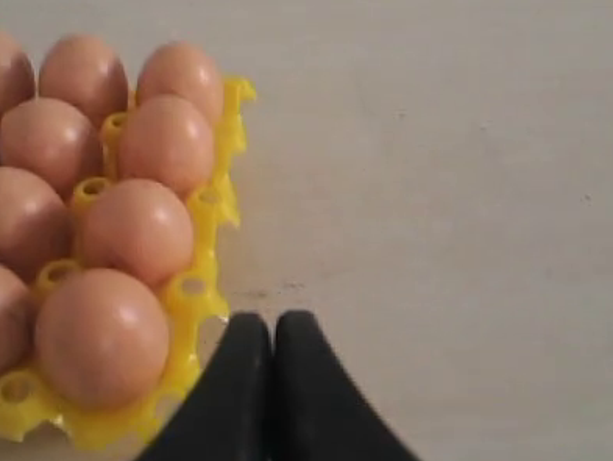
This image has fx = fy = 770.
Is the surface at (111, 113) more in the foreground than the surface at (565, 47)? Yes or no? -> Yes.
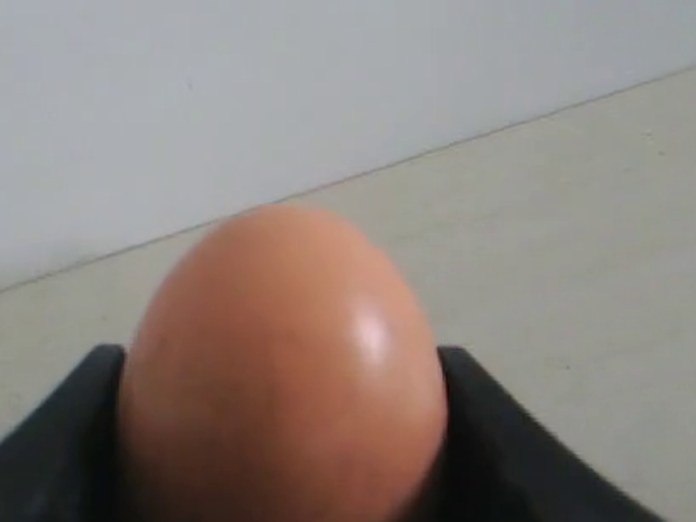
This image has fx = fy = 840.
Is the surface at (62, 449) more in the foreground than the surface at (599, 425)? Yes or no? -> Yes.
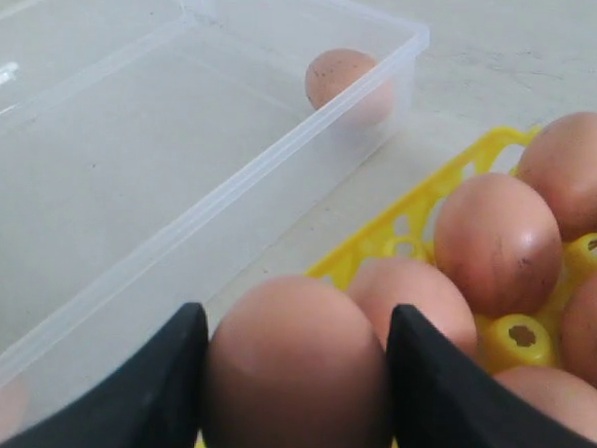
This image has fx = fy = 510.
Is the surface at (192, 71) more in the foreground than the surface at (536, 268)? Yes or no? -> No.
